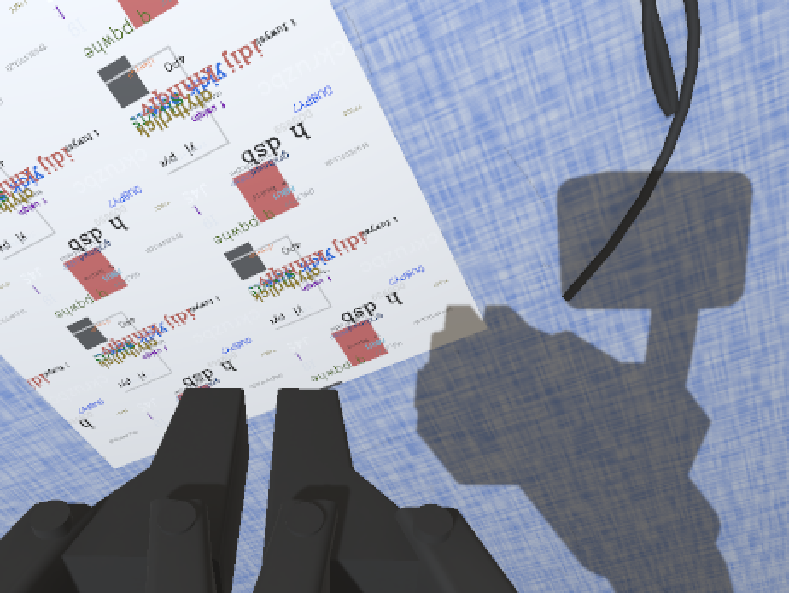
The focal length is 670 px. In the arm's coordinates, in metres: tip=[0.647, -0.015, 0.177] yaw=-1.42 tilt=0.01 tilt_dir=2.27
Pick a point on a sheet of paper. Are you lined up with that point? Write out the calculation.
Sheet of paper: pixel (120, 115)
Where the gripper would land: (303, 93)
Gap right in the picture ≈ -0.069 m
Gap up in the picture ≈ -0.009 m
Picture right, in the arm's axes = (cos(yaw), sin(yaw)) = (cos(-1.42), sin(-1.42)) = (0.150, -0.989)
Picture up, in the arm's axes = (-sin(yaw), cos(yaw)) = (0.989, 0.150)
Move = gap right × picture right + gap up × picture up = -0.069 × (0.150, -0.989) + (-0.009) × (0.989, 0.150) = (-0.019, 0.067) m
Goal = tip + move = (0.647, -0.015) + (-0.019, 0.067) = (0.628, 0.052) m
Length of the move = √((-0.019)² + 0.067²) = 0.070 m
Lined up (within 0.02 m)? 0.070 ≥ 0.02, so no
